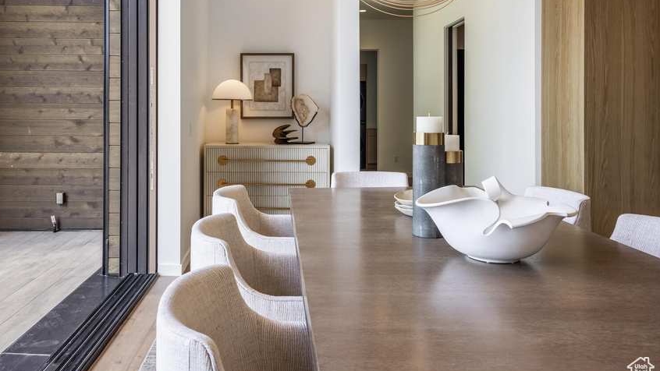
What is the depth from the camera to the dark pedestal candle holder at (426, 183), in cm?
141.4
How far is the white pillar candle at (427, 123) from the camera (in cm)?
141.1
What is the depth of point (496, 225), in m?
1.076
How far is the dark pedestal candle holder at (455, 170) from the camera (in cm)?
145.9
